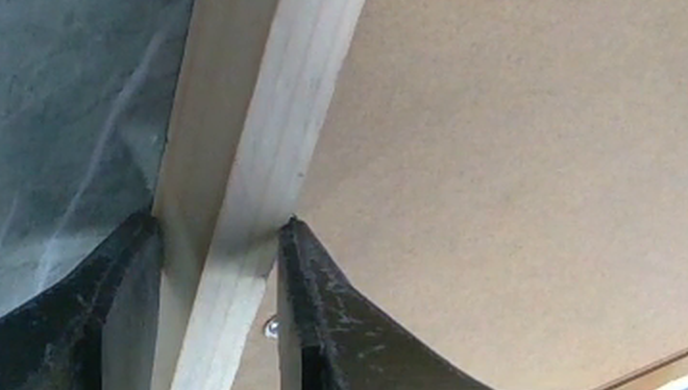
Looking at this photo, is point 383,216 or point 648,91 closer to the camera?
point 383,216

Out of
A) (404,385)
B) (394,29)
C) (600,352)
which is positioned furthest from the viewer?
(600,352)

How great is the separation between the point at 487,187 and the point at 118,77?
9.7 cm

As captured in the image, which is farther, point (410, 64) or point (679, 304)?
point (679, 304)

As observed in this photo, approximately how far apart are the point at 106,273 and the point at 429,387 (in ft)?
0.162

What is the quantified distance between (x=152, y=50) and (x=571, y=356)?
220 mm

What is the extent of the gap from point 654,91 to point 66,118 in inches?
5.54

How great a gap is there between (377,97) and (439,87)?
0.047 ft

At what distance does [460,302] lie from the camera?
0.744ft

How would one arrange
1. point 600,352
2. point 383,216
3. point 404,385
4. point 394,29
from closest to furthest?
1. point 404,385
2. point 394,29
3. point 383,216
4. point 600,352

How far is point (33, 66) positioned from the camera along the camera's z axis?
11.5cm

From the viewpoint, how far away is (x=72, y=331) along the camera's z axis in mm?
88

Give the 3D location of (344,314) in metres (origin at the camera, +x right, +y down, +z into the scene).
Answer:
(0.000, 0.014, 0.098)

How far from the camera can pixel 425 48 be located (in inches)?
5.90

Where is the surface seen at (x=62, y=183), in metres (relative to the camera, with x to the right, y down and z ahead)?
(-0.047, -0.002, 0.134)

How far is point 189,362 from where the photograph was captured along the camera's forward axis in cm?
15.0

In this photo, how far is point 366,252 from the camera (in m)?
0.186

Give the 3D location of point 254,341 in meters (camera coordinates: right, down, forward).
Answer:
(-0.019, 0.031, 0.179)

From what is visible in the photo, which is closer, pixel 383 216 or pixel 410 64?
pixel 410 64

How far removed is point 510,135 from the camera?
0.184 m

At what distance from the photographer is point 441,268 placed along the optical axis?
20.8 centimetres

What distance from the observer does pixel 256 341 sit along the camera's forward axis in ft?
0.590

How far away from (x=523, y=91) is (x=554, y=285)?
0.092m
